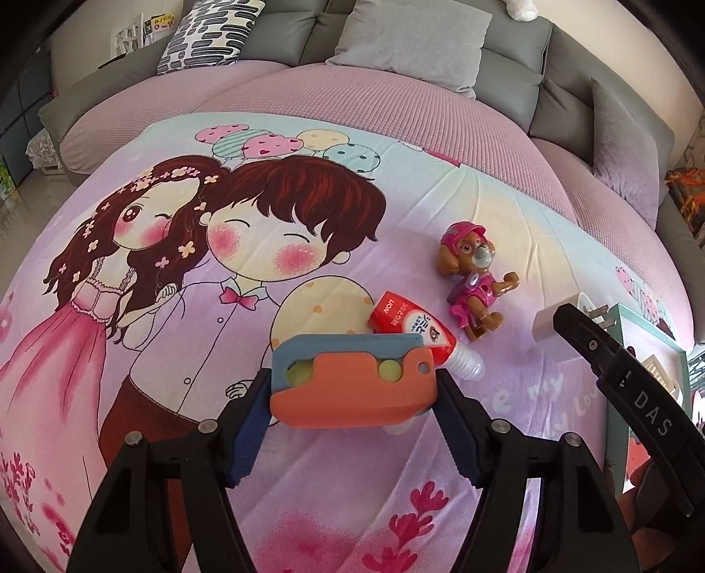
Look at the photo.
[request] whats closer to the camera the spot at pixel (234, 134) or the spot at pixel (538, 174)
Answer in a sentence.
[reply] Between the spot at pixel (234, 134) and the spot at pixel (538, 174), the one more in the foreground is the spot at pixel (234, 134).
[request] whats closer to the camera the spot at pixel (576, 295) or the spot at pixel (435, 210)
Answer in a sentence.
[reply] Between the spot at pixel (576, 295) and the spot at pixel (435, 210), the one more in the foreground is the spot at pixel (576, 295).
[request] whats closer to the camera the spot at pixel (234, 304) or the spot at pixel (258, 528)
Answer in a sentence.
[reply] Between the spot at pixel (234, 304) and the spot at pixel (258, 528), the one more in the foreground is the spot at pixel (258, 528).
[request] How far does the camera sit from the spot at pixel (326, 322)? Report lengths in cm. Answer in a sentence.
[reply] The estimated depth of the spot at pixel (326, 322) from the camera is 16.2 cm.
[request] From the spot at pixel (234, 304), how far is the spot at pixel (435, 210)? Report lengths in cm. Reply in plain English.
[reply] Straight-line distance, the spot at pixel (234, 304) to the spot at pixel (435, 210): 18.0 cm.
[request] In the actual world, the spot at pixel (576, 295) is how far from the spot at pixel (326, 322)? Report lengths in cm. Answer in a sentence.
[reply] In the real scene, the spot at pixel (576, 295) and the spot at pixel (326, 322) are separated by 15.8 cm, point to point.
